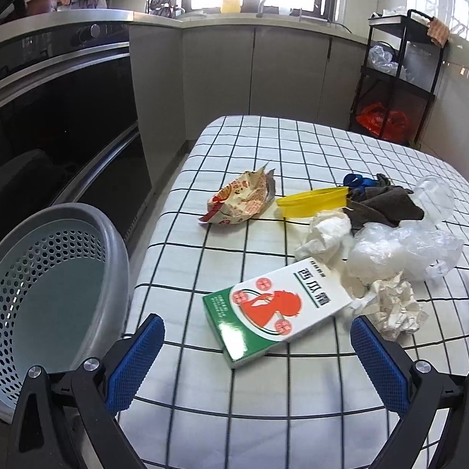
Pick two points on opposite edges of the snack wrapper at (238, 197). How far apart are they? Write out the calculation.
Actual span ~ 4.5 cm
Edge pixels: (228, 183), (251, 216)
Span in pixels = sqrt((251 - 228)**2 + (216 - 183)**2) = 40 px
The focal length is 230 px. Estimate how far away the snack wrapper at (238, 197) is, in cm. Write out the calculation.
Distance = focal length * actual span / span in pixels = 230 * 4.5 / 40 = 25.9 cm
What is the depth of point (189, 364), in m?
0.147
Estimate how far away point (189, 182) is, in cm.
28.9
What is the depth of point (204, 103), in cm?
100.3
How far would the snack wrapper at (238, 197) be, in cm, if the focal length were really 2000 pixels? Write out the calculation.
Distance = focal length * actual span / span in pixels = 2000 * 4.5 / 40 = 225.0 cm
